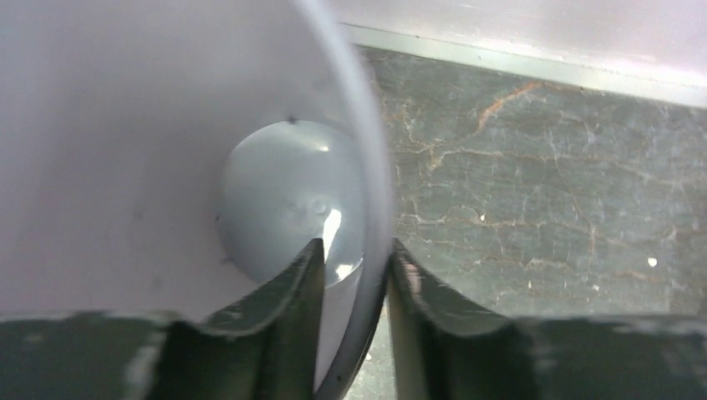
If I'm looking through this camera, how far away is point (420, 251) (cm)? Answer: 37.4 cm.
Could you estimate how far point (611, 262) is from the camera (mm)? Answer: 339 mm.
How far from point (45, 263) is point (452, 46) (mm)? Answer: 382 mm.
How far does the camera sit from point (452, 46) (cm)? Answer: 38.4 cm.
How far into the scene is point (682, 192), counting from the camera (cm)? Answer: 33.2 cm.
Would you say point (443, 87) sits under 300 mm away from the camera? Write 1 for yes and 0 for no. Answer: 0
